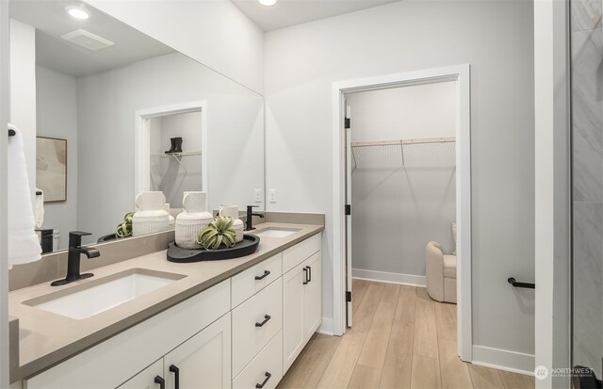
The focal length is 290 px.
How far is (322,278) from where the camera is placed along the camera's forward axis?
2408 millimetres

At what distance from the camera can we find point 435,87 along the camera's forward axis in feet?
11.0

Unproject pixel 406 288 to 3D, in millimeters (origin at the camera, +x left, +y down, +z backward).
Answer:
(-1215, 1090, -3350)

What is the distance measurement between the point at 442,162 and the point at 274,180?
6.59 feet

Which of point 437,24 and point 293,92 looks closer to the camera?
point 437,24

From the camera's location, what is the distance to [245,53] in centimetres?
236

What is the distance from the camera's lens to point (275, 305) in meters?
1.62

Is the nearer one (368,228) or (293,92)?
(293,92)

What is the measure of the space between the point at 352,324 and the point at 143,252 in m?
1.82

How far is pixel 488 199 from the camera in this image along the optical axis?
1953 mm

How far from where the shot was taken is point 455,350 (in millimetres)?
2107

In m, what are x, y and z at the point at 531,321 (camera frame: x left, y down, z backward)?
(-1.50, 0.83, -1.88)

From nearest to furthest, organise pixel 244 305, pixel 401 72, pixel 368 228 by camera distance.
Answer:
pixel 244 305 < pixel 401 72 < pixel 368 228

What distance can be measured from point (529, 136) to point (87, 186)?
8.25 feet

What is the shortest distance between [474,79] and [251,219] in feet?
6.18

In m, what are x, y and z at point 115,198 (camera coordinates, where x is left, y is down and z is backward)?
(0.91, 0.02, -1.42)

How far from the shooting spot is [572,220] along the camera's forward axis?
2.98ft

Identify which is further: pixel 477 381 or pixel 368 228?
pixel 368 228

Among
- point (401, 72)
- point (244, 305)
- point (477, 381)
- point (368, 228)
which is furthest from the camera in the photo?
point (368, 228)

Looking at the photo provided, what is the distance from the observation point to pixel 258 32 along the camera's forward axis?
2.53 m

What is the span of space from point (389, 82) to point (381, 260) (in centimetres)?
221

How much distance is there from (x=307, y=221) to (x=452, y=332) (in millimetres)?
1491

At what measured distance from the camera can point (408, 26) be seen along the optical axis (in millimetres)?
2141
